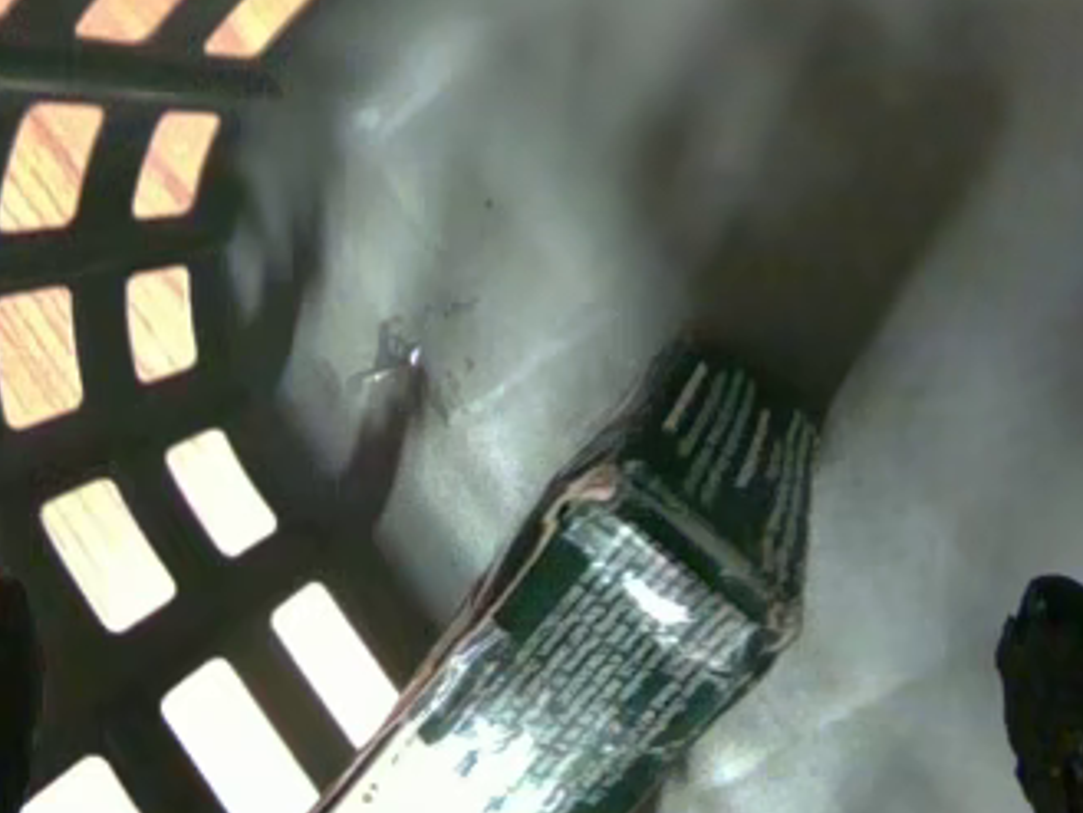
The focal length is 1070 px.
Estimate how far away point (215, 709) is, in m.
0.143
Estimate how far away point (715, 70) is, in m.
0.154
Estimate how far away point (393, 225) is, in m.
0.175
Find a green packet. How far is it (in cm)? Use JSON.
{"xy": [630, 613], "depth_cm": 10.2}
